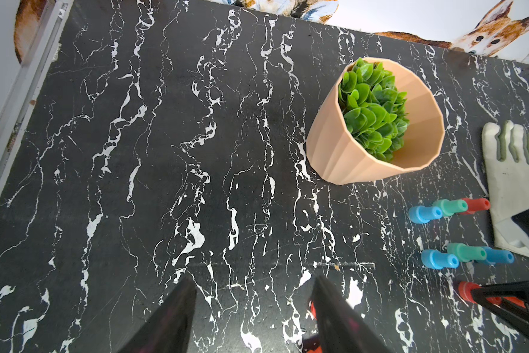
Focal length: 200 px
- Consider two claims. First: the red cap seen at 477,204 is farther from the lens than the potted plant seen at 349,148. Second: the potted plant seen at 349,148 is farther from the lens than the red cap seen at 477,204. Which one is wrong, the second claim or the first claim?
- the second claim
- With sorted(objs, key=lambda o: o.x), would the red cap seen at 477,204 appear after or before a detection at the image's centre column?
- after
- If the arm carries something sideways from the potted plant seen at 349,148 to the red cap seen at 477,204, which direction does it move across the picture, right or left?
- right
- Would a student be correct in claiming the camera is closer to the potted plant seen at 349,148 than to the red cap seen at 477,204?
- yes
